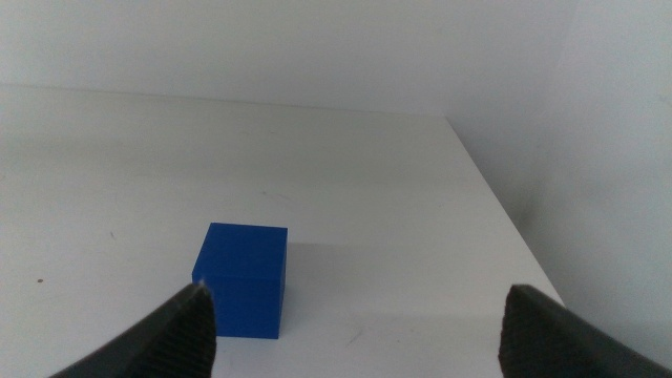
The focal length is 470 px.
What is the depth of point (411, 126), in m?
0.632
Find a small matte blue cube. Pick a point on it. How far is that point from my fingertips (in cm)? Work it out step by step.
Where the fingertips would meet: pixel (358, 319), depth ≈ 11.9 cm
Small matte blue cube: pixel (238, 267), depth ≈ 27.5 cm
Ahead = object depth − fingertip depth = 27.5 − 11.9 = 15.6 cm
Right of the fingertips ≈ -6.0 cm
Down from the fingertips ≈ 1.2 cm
Total distance = √(ahead² + right² + down²) = √(15.6² + (-6.0)² + 1.2²) = 16.8 cm
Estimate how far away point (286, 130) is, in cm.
57.9
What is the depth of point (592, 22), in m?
0.566
